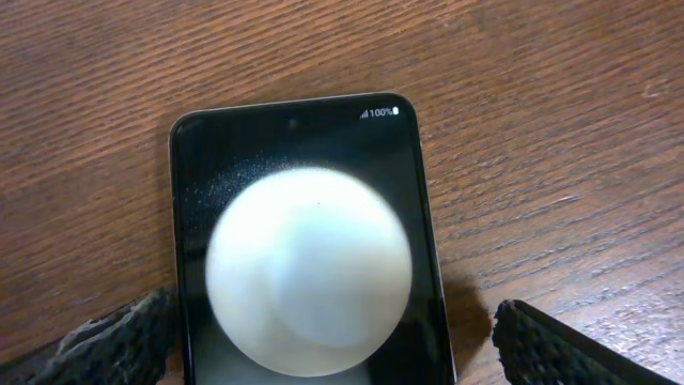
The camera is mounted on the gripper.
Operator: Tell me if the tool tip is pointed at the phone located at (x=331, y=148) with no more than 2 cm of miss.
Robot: Nope.
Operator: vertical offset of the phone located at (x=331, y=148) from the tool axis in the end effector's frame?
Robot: 3.9 cm up.
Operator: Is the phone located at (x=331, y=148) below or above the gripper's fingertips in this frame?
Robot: Above.
